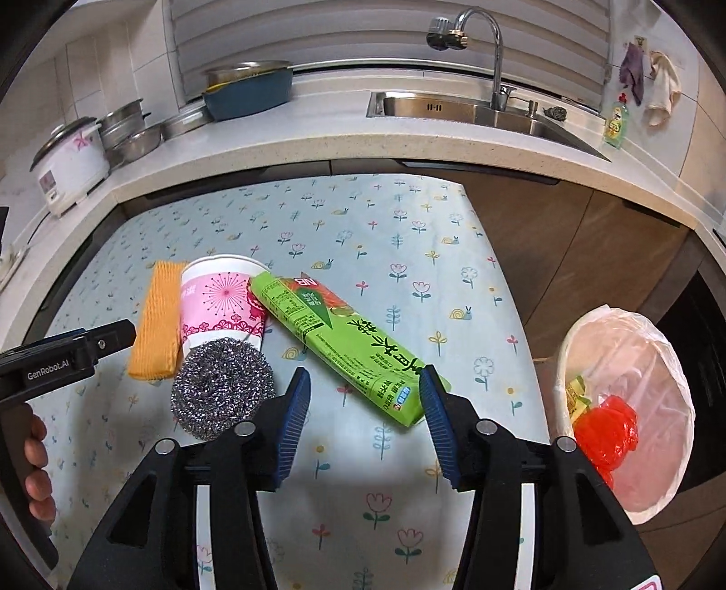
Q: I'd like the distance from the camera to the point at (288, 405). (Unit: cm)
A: Roughly 9.3 cm.
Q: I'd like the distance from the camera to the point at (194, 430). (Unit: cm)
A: 13.4 cm from the camera.
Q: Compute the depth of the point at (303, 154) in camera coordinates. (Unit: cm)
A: 38.2 cm or so.
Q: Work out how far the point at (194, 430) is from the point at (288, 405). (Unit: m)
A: They're about 0.093 m apart.
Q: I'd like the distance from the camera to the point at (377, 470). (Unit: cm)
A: That's 14.9 cm.
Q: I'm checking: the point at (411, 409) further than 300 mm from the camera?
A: no
